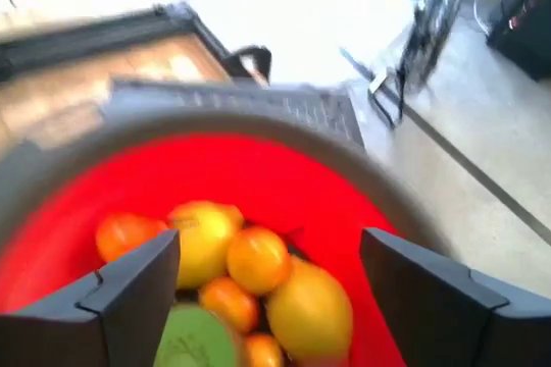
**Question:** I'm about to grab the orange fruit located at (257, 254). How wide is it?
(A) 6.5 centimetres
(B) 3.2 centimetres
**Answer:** (B)

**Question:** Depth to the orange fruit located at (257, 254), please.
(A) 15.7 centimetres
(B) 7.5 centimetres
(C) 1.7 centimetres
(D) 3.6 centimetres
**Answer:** (A)

